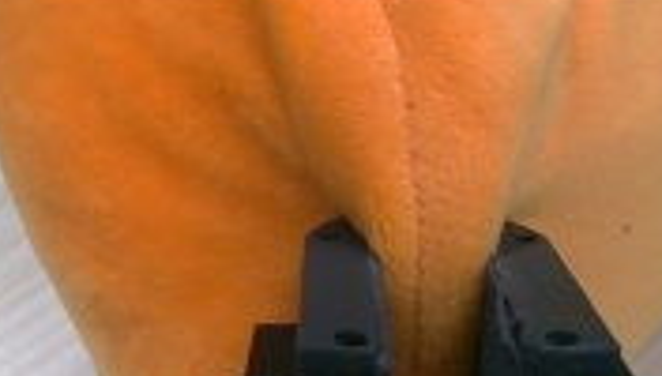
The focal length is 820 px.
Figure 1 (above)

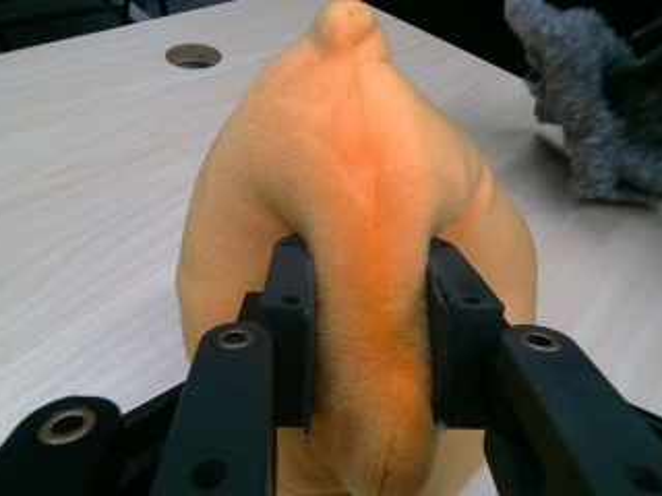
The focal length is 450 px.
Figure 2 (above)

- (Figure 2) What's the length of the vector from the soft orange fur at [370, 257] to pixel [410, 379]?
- 2.4 cm
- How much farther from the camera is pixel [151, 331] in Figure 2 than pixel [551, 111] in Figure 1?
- 12.0 cm
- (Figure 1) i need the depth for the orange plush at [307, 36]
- 10.4 cm
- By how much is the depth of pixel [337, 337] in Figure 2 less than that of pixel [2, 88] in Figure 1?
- 2.2 cm
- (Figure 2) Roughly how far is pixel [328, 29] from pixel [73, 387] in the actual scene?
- 18.3 cm
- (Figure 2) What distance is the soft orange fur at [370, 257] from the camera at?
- 8.9 cm
